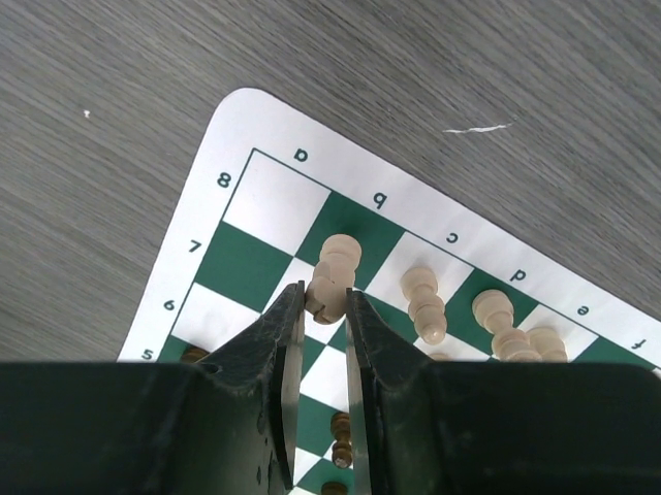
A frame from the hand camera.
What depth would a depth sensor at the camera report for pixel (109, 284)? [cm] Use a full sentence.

Pixel (109, 284) has a depth from the camera of 20.1 centimetres.

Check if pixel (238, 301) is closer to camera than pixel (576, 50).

no

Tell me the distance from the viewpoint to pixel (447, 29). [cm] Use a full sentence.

The z-distance from the camera to pixel (447, 29) is 14.4 centimetres.

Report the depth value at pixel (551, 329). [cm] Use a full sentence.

Pixel (551, 329) lies at roughly 19.4 centimetres from the camera.

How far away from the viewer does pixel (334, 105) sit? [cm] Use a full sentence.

In camera coordinates, pixel (334, 105) has a depth of 15.8 centimetres.

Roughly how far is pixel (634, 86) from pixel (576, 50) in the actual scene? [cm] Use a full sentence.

Going straight from pixel (634, 86) to pixel (576, 50) covers 2.7 centimetres.

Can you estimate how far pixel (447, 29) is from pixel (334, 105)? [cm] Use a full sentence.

Pixel (447, 29) lies at a distance from pixel (334, 105) of about 4.9 centimetres.

